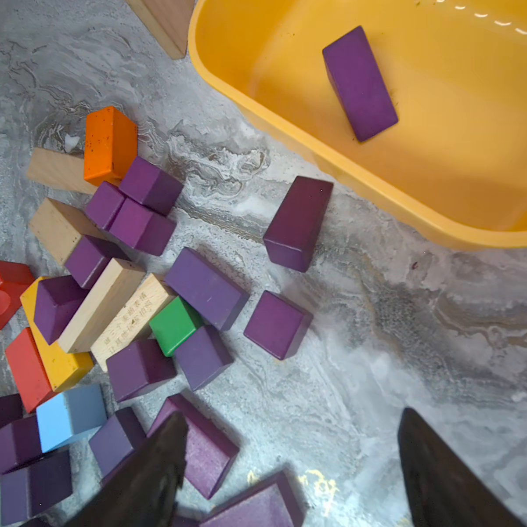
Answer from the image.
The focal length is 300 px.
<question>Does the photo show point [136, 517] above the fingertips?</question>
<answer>No</answer>
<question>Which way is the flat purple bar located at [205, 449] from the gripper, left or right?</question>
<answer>Left</answer>
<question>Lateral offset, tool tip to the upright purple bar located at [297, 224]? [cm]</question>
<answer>Right 0.5cm</answer>
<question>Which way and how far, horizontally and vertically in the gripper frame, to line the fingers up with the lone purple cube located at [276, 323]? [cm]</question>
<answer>Left 0.8cm, then down 2.5cm</answer>
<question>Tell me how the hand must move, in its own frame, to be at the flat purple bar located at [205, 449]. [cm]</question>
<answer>Left 5.4cm, then down 10.2cm, then forward 5.8cm</answer>
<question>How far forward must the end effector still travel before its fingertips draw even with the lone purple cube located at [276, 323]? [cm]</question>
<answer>About 8.1cm</answer>
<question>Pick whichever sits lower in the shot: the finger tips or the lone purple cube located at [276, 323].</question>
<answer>The finger tips</answer>
